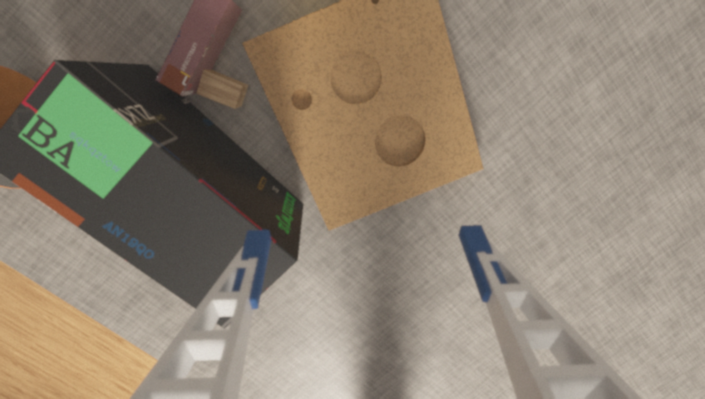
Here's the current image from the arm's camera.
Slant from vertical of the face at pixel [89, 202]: 90 deg
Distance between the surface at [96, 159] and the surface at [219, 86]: 10.8 centimetres
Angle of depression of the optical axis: 70 deg
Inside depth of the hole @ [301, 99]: 0.7 centimetres
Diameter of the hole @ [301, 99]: 1.7 centimetres
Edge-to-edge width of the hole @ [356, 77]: 4.3 centimetres
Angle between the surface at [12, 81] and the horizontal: 90 deg
